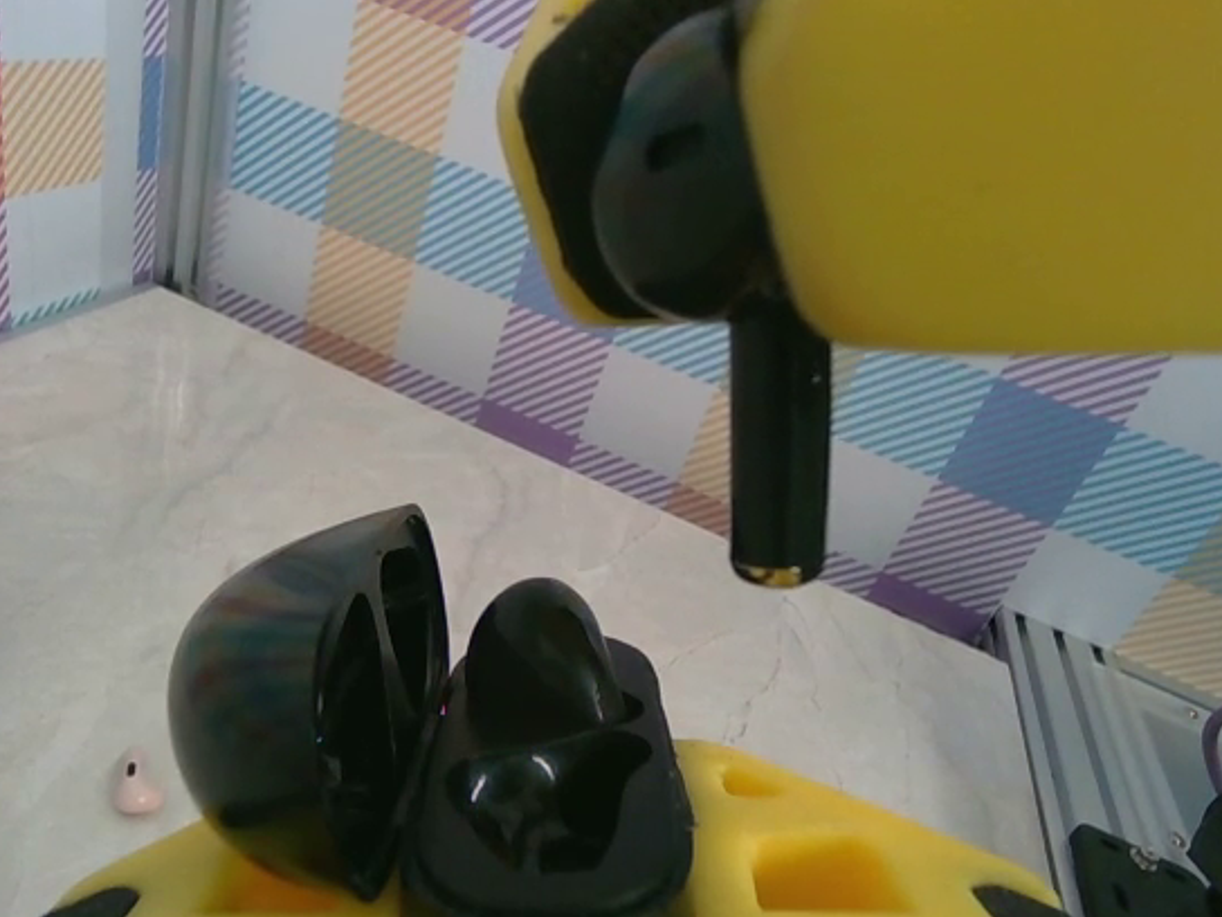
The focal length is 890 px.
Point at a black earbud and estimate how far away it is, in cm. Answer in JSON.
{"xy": [780, 450], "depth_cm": 5.1}
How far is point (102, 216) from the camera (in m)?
0.681
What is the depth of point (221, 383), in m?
0.623
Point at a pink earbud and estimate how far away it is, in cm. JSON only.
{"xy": [133, 785], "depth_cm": 34.0}
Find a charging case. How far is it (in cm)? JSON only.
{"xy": [542, 841], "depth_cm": 6.1}
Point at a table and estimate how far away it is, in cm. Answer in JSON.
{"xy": [21, 506], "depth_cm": 46.5}
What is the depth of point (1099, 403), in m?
0.597
